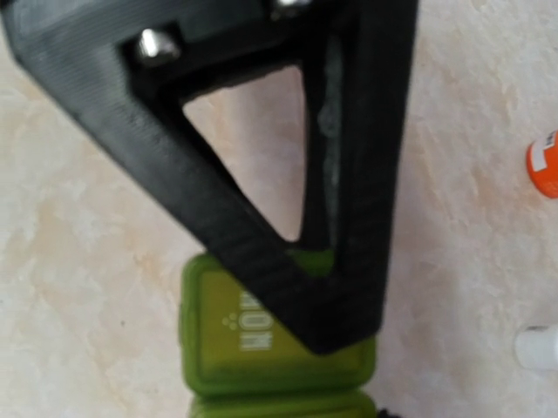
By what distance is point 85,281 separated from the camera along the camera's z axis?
0.727ft

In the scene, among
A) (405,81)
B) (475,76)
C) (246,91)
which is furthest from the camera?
(475,76)

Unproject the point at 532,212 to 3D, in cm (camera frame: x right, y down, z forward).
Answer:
(21.0, 0.3, 33.2)

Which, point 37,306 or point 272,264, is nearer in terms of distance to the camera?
point 272,264

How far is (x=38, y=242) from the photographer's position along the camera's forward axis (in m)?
0.219

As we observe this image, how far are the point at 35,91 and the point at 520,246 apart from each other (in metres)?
0.354

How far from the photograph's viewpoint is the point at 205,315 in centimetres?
8.7

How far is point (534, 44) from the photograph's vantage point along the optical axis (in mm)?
396

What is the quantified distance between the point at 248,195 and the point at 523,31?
34.4cm

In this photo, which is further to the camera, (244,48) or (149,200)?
(149,200)

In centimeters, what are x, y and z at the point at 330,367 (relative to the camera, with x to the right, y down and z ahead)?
(1.2, 3.3, 9.0)

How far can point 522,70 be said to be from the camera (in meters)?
0.377

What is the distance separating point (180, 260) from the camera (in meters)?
0.240

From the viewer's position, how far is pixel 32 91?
23.7 cm

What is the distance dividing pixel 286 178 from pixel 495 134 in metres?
0.192

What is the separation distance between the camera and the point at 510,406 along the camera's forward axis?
0.280 metres

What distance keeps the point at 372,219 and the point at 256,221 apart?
0.021 metres

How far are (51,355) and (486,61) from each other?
1.303ft

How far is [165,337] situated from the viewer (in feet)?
0.744

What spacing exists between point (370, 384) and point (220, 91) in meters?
0.202

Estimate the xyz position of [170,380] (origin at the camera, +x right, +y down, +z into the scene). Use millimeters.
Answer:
(-55, 90, 222)

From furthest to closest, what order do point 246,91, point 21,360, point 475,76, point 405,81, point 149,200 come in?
point 475,76
point 246,91
point 149,200
point 21,360
point 405,81

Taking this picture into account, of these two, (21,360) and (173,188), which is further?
(21,360)
